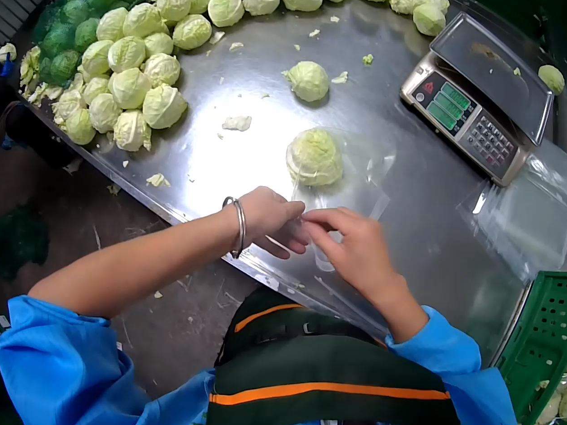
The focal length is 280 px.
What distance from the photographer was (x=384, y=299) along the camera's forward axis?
0.883 feet

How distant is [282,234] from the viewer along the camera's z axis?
0.348 meters

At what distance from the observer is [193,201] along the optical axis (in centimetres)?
59.5

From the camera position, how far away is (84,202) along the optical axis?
5.102 feet

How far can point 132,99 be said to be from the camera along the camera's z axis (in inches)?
20.75

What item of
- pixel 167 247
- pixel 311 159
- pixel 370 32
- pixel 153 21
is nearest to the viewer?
pixel 167 247

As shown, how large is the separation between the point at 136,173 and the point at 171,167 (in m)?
0.102

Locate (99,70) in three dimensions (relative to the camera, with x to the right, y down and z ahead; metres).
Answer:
(-0.513, -0.392, 0.570)

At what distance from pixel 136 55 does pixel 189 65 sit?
0.555 ft

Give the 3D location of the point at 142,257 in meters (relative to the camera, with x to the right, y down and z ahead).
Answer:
(-0.116, 0.038, 0.208)

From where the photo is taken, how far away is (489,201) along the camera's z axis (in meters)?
0.520

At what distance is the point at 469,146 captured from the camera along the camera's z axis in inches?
20.18

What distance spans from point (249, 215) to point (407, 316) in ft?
0.667

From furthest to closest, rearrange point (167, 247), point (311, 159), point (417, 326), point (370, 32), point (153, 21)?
point (370, 32) > point (153, 21) > point (311, 159) > point (417, 326) > point (167, 247)

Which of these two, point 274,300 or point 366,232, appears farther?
point 274,300

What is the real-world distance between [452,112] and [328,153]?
12.86 inches

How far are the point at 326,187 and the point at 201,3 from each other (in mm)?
626

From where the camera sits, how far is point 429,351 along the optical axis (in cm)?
26.4

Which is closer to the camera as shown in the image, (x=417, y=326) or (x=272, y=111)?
(x=417, y=326)

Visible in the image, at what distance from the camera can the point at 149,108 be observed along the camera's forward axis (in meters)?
0.543

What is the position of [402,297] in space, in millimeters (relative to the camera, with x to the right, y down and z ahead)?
(128, 93, 272)

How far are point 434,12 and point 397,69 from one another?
0.764 ft

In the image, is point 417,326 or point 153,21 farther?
point 153,21
